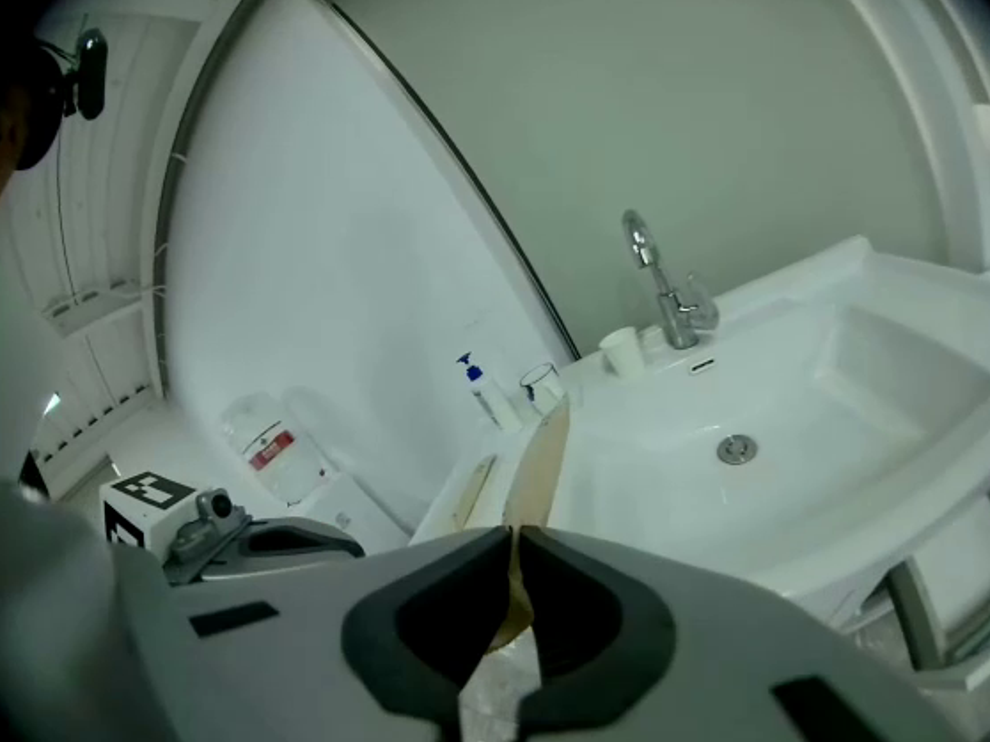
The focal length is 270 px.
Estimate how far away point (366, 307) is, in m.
0.651
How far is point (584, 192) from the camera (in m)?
0.542
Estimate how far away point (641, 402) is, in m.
0.471
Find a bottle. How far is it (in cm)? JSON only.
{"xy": [490, 396], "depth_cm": 54.9}
